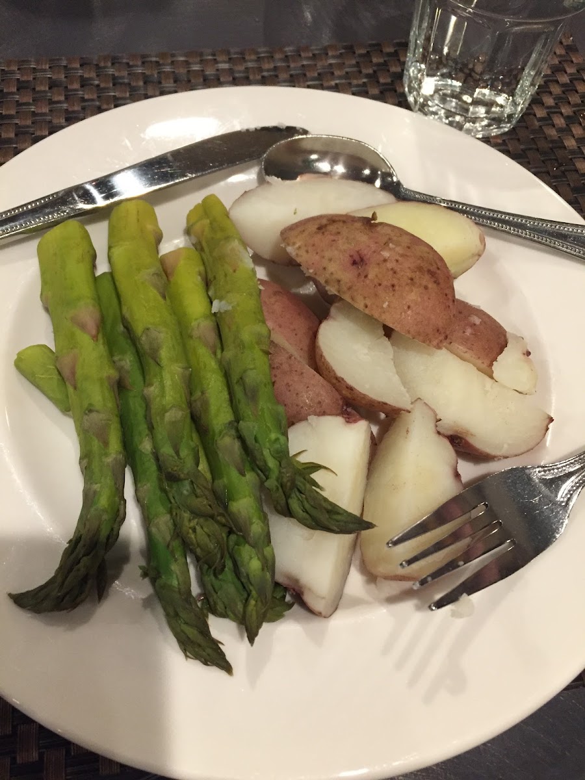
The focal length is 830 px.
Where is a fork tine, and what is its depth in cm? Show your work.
Position in the image: (455, 537)
Endpoints: (400, 567), (495, 515)
Apparent size = sqrt((495 - 400)^2 + (567 - 515)^2) = 108 px
Real size ≈ 3.5 cm
Depth = focal length * real size / apparent size = 830 * 3.5 / 108 = 26.9 cm
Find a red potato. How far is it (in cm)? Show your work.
Position in the image: (408, 493)
Endpoints: (389, 578), (425, 404)
Apparent size = sqrt((425 - 389)^2 + (578 - 404)^2) = 178 px
Real size ≈ 6.1 cm
Depth = focal length * real size / apparent size = 830 * 6.1 / 178 = 28.4 cm
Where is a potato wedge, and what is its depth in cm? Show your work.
Position in the image: (344, 488)
Endpoints: (308, 607), (339, 418)
Apparent size = sqrt((339 - 308)^2 + (607 - 418)^2) = 192 px
Real size ≈ 6.3 cm
Depth = focal length * real size / apparent size = 830 * 6.3 / 192 = 27.2 cm
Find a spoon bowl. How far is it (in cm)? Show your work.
Position in the image: (326, 160)
Endpoints: (264, 156), (391, 166)
Apparent size = sqrt((391 - 264)^2 + (166 - 156)^2) = 127 px
Real size ≈ 5.6 cm
Depth = focal length * real size / apparent size = 830 * 5.6 / 127 = 36.6 cm
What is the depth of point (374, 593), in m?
0.28
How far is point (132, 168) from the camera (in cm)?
34.2
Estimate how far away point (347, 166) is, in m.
0.37
